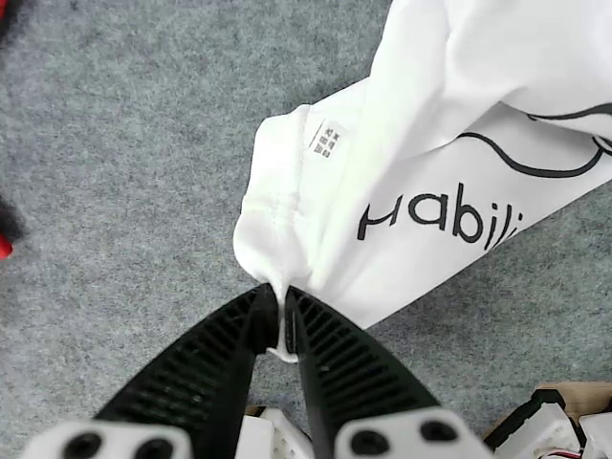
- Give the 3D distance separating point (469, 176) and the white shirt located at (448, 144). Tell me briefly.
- 1.7 centimetres
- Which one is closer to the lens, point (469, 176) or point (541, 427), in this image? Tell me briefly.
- Point (469, 176), it seems.
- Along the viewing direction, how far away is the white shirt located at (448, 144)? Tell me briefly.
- Maybe 18.9 centimetres.
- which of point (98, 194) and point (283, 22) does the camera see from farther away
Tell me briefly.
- Point (98, 194), it's more distant.
